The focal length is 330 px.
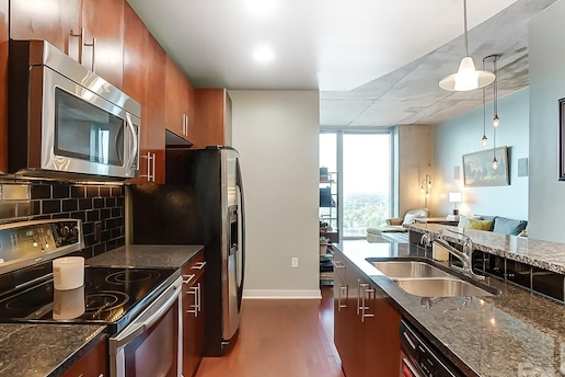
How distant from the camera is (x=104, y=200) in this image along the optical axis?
7.36ft

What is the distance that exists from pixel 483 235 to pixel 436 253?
12.8 inches

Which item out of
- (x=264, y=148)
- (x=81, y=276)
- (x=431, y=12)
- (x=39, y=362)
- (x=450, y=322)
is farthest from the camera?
(x=264, y=148)

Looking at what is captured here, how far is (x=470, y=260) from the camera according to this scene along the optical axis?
5.57 ft

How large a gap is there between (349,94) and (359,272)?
149 inches

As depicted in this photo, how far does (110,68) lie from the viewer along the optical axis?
1641mm

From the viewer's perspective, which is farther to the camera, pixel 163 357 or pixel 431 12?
pixel 431 12

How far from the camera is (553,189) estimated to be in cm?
252

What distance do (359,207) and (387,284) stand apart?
6.63 metres

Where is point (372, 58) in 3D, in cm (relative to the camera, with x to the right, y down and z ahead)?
(81, -116, 299)

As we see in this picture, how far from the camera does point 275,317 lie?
3.40m

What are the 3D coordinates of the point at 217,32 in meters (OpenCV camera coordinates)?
(-0.49, -1.16, 2.48)

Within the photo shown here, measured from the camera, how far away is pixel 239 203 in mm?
2926

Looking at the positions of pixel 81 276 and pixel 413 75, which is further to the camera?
pixel 413 75

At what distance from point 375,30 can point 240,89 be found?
1.94 m

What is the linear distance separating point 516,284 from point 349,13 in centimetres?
183

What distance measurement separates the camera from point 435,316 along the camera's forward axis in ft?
3.70

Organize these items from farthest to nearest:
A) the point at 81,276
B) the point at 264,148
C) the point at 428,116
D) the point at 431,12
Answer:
1. the point at 428,116
2. the point at 264,148
3. the point at 431,12
4. the point at 81,276

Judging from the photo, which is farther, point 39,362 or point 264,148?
point 264,148

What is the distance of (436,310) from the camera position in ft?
3.88

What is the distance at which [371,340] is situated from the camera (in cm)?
159

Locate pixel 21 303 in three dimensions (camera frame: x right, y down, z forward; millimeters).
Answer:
(-996, 437, 1247)

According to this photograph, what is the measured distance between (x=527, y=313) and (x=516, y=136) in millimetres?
5134
